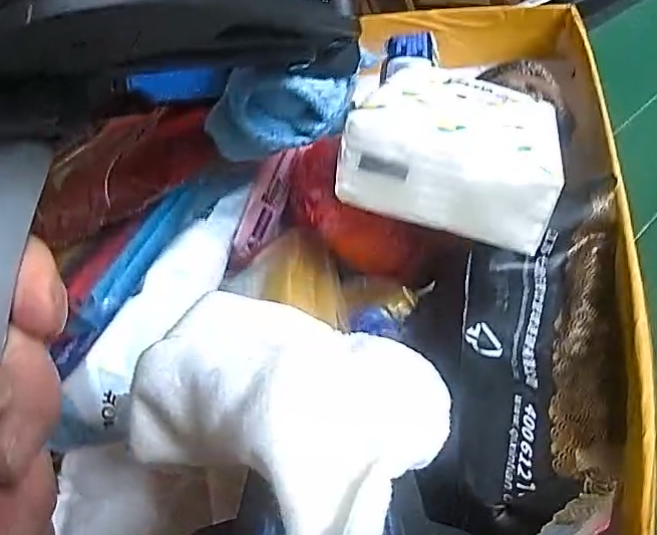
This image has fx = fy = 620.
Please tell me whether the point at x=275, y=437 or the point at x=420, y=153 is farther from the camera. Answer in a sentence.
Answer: The point at x=420, y=153 sits farther back.
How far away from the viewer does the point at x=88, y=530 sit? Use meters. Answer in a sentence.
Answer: The depth is 0.121 metres.
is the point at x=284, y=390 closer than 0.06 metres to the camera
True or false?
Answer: False.
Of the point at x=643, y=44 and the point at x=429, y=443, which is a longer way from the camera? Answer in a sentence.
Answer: The point at x=643, y=44, it's more distant.
